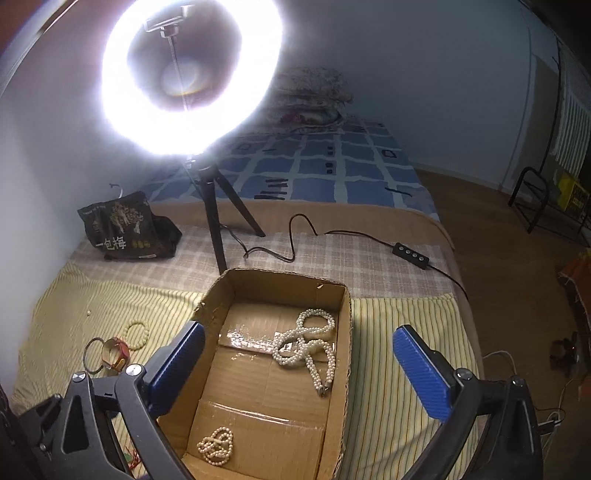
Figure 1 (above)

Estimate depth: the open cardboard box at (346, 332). About 23.9 cm
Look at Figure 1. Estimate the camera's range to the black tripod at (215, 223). About 34.2 cm
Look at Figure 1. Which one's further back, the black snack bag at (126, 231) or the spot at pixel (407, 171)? The spot at pixel (407, 171)
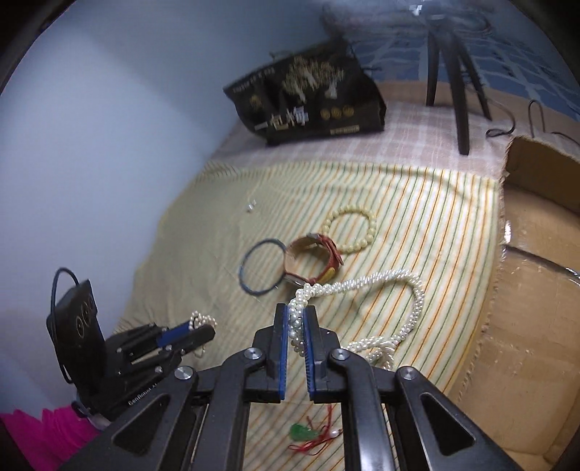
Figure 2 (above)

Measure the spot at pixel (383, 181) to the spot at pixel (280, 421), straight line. About 27.0 cm
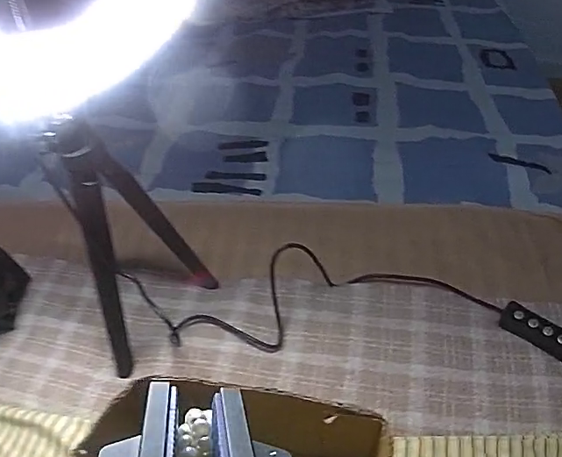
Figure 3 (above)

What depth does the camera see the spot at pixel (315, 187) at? About 57.8 cm
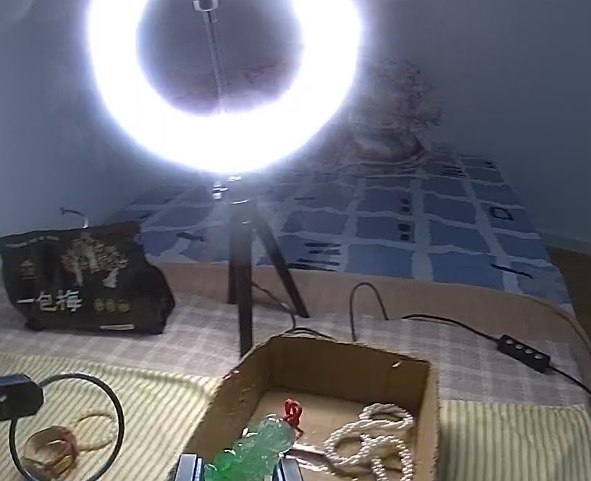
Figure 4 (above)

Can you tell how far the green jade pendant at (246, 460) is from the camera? About 11.5 cm
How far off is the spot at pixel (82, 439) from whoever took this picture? About 36.8 cm
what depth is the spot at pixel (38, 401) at About 18.3 cm
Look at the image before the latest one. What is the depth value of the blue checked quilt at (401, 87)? About 75.5 cm
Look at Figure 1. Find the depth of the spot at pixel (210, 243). About 42.2 cm
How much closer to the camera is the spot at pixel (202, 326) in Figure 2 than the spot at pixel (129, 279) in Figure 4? 31.6 cm
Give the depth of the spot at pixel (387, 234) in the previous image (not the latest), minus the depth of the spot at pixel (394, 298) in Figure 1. 17.5 cm
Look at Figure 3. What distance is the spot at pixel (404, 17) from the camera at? About 97.8 cm
